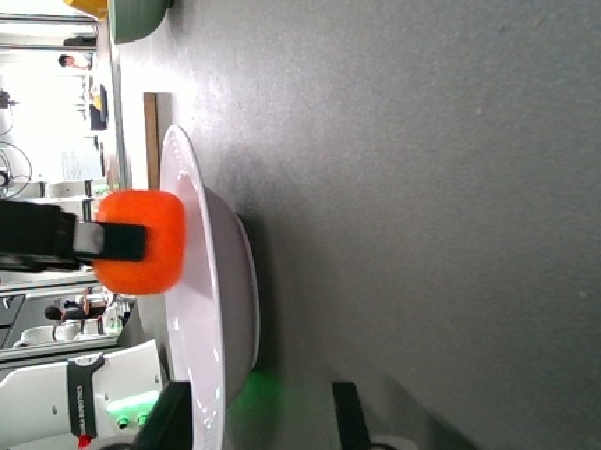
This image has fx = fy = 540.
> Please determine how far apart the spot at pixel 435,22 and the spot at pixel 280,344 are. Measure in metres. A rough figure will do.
0.18 metres
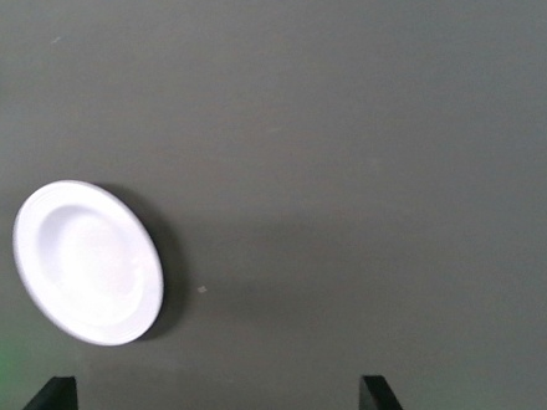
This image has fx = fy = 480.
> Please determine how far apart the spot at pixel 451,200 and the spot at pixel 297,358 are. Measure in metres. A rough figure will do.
0.25 metres
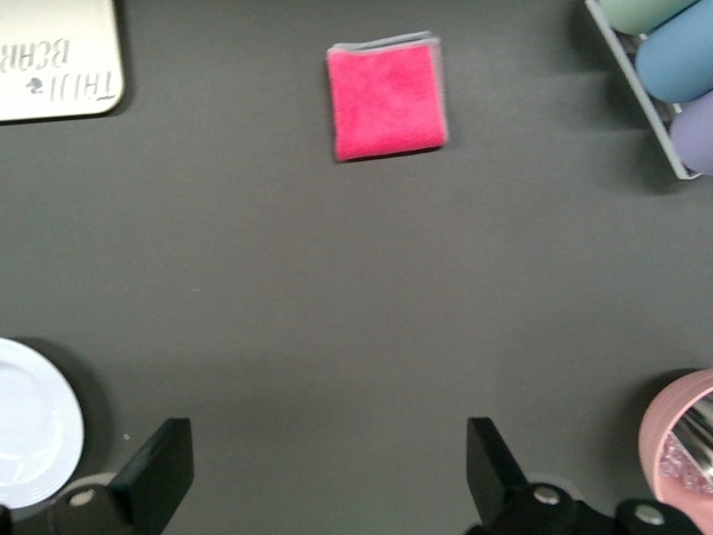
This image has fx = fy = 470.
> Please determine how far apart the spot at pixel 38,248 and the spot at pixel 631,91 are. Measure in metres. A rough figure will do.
0.71 metres
